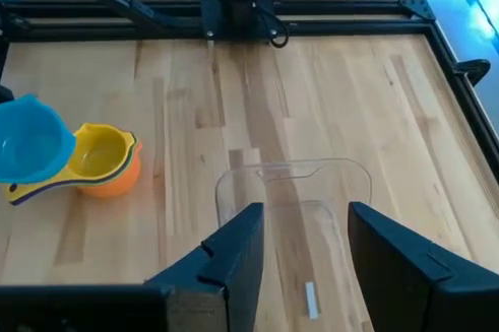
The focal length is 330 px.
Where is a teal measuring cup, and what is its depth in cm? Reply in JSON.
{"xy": [11, 142], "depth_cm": 26.2}
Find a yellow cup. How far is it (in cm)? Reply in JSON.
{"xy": [102, 170], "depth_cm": 39.6}
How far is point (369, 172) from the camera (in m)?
0.491
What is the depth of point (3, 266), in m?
0.368
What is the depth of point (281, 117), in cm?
51.3
